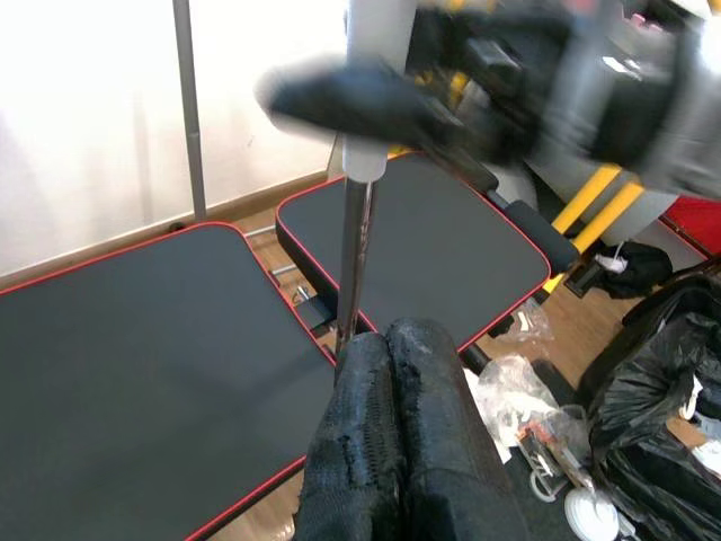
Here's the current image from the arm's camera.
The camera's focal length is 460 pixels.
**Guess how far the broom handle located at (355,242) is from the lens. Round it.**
0.28 metres

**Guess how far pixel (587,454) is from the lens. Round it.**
0.91 metres

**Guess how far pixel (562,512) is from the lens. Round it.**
0.91 metres

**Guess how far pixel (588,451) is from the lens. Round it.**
0.90 metres

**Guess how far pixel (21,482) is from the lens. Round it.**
0.32 metres

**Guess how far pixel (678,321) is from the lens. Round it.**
1.01 metres

